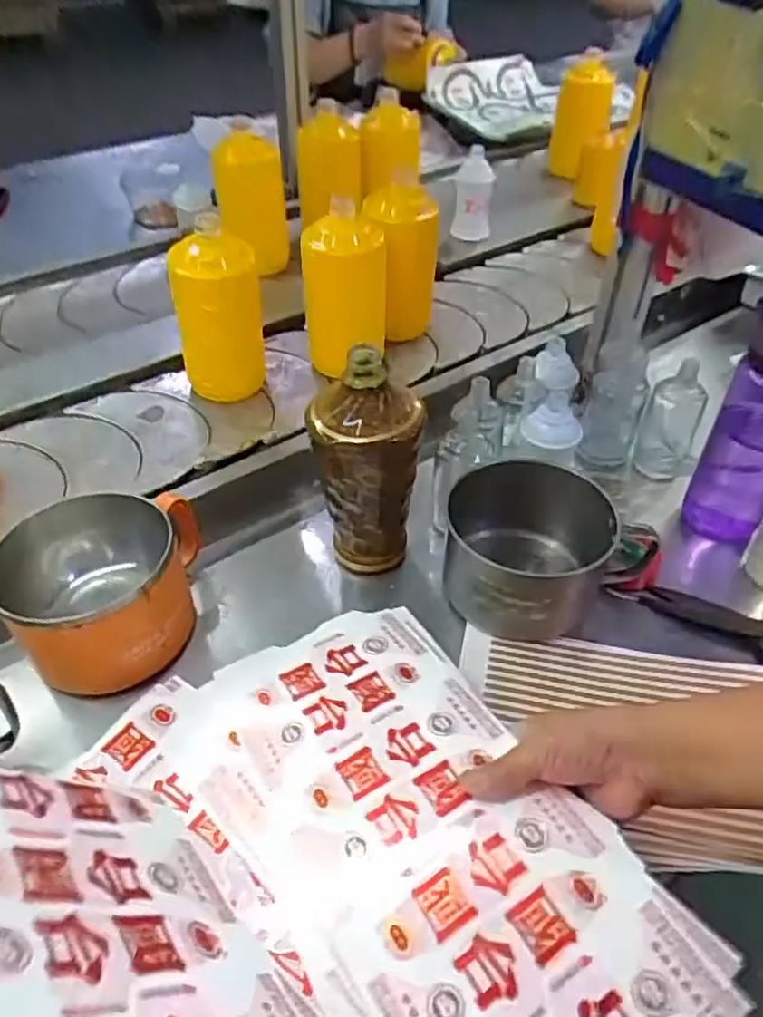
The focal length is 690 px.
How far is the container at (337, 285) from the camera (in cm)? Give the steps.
Edge pixels: (326, 214), (339, 377)
True size ≈ 19.0 cm
Apparent size = √((339 - 326)² + (377 - 214)²) = 164 px
Depth = focal length × true size / apparent size = 690 × 19.0 / 164 = 79.9 cm
